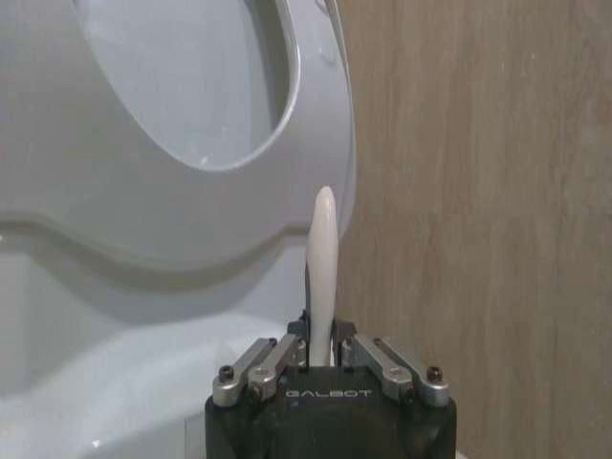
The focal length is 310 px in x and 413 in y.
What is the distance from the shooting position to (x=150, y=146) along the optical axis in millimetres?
220

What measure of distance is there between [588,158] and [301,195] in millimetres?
408

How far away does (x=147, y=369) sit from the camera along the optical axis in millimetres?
230

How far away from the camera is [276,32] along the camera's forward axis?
349 mm

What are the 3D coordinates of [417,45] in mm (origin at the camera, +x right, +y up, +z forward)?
(218, 283, 603)

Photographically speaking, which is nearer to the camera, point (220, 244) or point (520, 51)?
point (220, 244)

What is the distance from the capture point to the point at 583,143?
16.80 inches

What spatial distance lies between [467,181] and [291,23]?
1.221 ft

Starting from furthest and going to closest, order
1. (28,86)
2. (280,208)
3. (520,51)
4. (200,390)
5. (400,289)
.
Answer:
(400,289) > (520,51) > (280,208) > (200,390) > (28,86)

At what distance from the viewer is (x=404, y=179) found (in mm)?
614

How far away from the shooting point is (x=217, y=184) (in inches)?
10.37

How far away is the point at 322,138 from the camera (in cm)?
33.6

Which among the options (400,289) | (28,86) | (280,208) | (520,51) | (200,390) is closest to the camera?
(28,86)

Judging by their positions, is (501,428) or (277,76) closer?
(277,76)

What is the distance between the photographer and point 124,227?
223 mm

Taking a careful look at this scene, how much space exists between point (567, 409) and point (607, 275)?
15.0 centimetres

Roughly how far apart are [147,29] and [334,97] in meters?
0.190

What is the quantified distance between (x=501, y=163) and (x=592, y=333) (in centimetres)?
21.5

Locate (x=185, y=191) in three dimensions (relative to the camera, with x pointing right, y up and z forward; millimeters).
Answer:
(-96, 27, 246)

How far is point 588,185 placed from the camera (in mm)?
423

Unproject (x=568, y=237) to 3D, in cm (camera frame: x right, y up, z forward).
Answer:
(37.4, 0.1, 43.6)

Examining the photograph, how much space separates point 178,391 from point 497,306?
0.483 meters

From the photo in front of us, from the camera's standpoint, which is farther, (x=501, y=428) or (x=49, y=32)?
(x=501, y=428)
